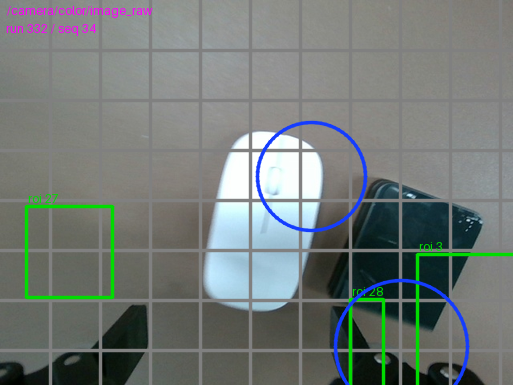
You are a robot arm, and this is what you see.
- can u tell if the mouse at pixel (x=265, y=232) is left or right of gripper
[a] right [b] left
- a
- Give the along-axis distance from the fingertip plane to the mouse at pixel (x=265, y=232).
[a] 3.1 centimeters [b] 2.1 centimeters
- b
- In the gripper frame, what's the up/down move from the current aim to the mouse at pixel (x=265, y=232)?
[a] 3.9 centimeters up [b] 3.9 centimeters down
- a
